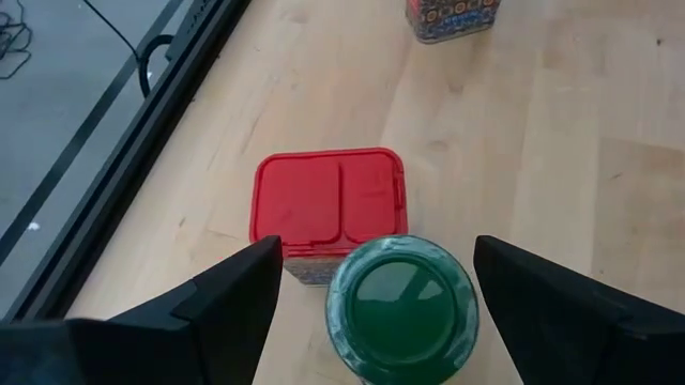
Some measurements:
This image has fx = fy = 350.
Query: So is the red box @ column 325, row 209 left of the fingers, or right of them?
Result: Left.
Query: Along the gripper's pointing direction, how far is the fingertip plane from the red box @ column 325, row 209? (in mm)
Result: 34 millimetres.
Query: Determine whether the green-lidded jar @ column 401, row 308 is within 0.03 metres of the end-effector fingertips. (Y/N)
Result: Y.
